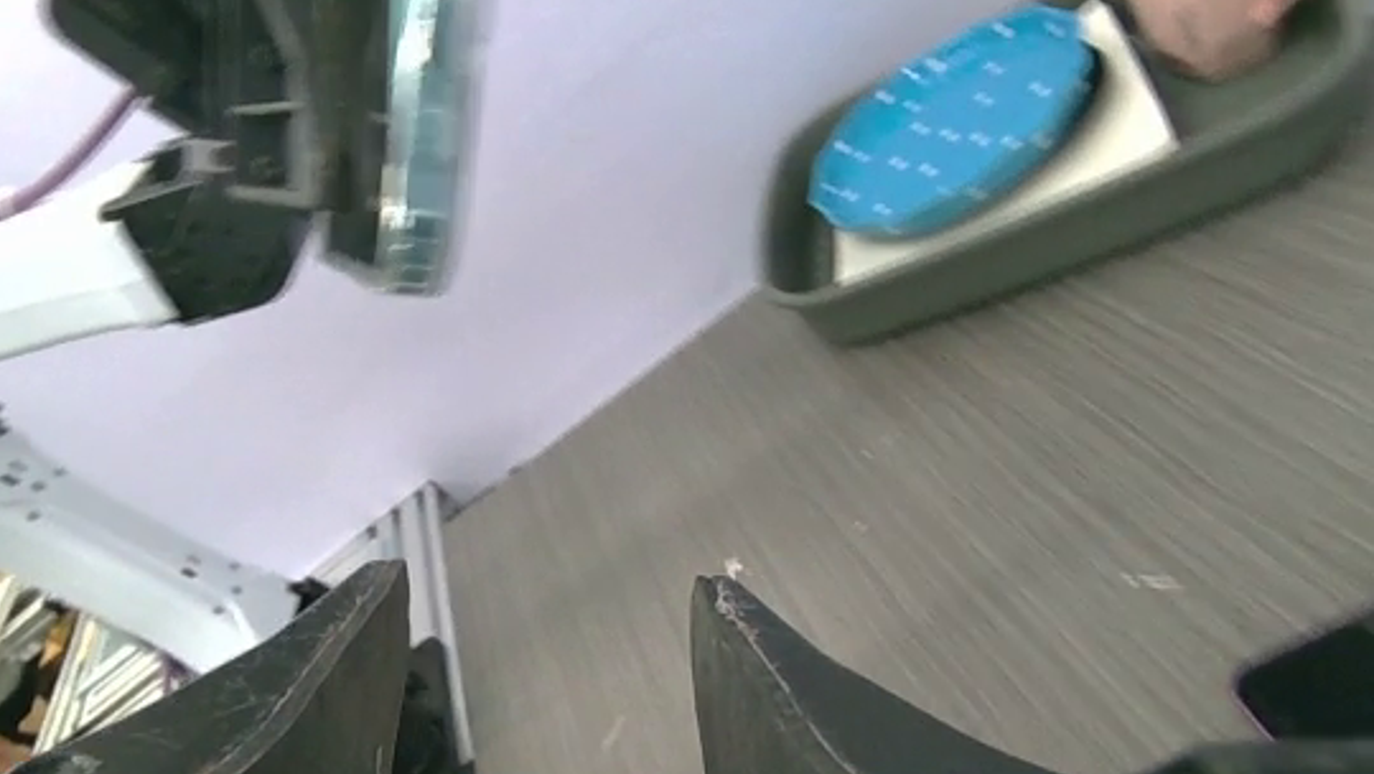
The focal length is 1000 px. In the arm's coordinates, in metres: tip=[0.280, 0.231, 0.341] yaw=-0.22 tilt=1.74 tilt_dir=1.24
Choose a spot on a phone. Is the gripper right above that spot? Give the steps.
Phone: pixel (1309, 691)
Spot straight below the gripper: below the picture
Offset right in the picture ≈ 0.128 m
Offset up in the picture ≈ 0.136 m
Picture right, in the arm's axes = (cos(yaw), sin(yaw)) = (cos(-0.22), sin(-0.22)) = (0.976, -0.218)
Picture up, in the arm's axes = (-sin(yaw), cos(yaw)) = (0.218, 0.976)
Move = offset right * picture right + offset up * picture up = 0.128 * (0.976, -0.218) + 0.136 * (0.218, 0.976) = (0.155, 0.105) m
Goal = tip + move = (0.280, 0.231) + (0.155, 0.105) = (0.435, 0.336) m
Length of the move = sqrt(0.155^2 + 0.105^2) = 0.187 m
Lined up (within 0.02 m)? 0.187 >= 0.02, so no
